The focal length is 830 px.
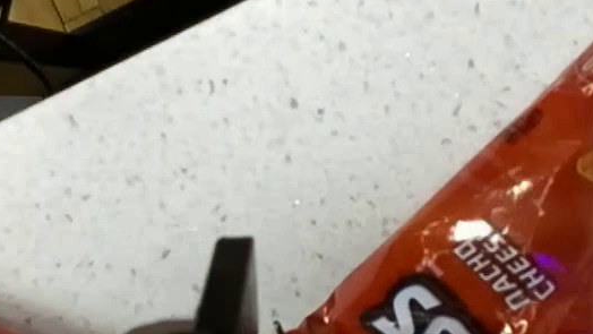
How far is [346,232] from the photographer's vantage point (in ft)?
0.781

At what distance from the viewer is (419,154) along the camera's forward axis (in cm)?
23.4

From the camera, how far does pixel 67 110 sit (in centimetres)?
24.7

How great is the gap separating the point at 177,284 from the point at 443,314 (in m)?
0.090

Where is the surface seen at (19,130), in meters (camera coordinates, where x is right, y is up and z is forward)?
(-0.082, 0.011, 0.250)

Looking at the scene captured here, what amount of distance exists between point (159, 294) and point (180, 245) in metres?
0.016

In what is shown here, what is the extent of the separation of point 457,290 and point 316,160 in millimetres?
66

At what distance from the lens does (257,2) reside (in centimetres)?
23.9

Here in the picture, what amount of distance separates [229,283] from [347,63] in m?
0.114

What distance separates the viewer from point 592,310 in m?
0.176

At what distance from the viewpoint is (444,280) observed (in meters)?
0.190

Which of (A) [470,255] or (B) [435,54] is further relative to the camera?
(B) [435,54]

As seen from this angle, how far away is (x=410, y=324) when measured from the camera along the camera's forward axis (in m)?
0.190

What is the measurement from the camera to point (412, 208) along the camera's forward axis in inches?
9.25

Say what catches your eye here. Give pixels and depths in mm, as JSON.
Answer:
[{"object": "red chip bag", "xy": [507, 272], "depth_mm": 186}, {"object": "counter", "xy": [294, 125], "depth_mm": 238}]

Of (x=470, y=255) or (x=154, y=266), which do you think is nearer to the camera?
(x=470, y=255)

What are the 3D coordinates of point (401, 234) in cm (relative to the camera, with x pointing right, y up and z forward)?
(2.6, -1.7, 20.2)
